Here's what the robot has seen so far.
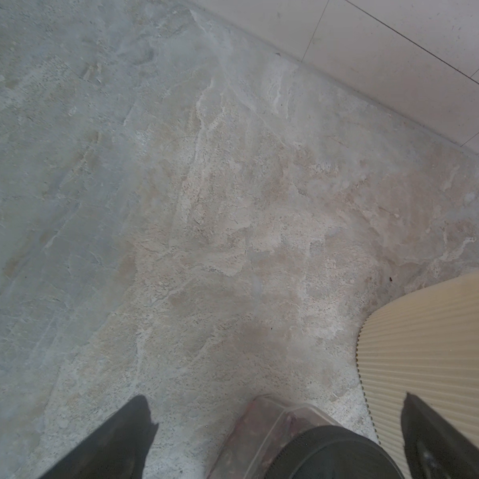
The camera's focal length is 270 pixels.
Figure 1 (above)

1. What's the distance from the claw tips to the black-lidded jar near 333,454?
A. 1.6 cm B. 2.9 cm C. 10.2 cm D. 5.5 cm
D.
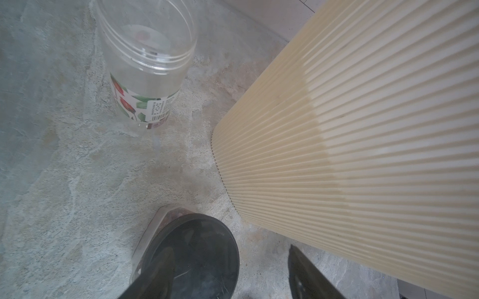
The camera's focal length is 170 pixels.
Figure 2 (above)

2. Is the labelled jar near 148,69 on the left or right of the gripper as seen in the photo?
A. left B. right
A.
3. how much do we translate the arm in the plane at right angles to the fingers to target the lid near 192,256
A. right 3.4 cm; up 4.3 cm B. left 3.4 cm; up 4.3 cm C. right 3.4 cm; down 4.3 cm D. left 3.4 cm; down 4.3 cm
D.
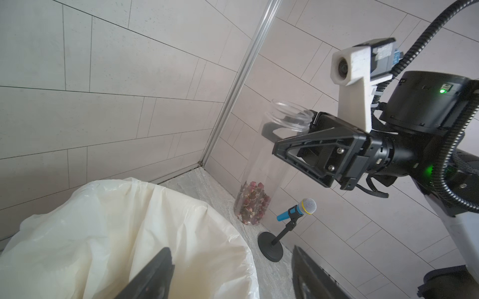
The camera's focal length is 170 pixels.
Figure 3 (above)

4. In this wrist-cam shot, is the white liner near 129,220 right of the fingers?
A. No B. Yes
A.
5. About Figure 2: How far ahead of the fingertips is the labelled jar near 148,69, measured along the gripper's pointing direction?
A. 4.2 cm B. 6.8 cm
B.
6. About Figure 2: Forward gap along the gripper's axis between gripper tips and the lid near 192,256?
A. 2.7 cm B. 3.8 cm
A.
